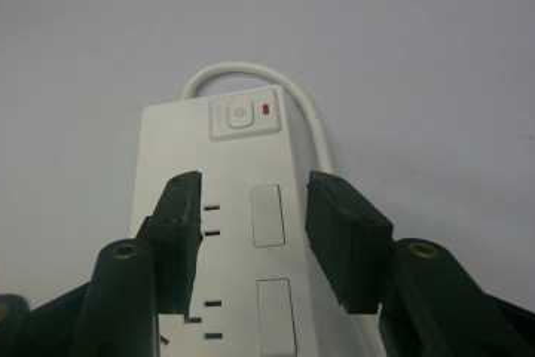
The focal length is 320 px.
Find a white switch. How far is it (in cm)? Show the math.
Pixel: (272, 289)
Endpoints: (258, 319), (291, 317)
Span in pixels = sqrt((291 - 258)^2 + (319 - 317)^2) = 33 px
Real span ≈ 1.3 cm
Depth = focal length * real span / span in pixels = 320 * 1.3 / 33 = 12.6 cm
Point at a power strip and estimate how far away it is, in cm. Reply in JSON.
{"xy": [217, 136], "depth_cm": 17.2}
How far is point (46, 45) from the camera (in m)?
0.289
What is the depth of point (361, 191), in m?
0.170
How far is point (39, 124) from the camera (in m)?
0.246
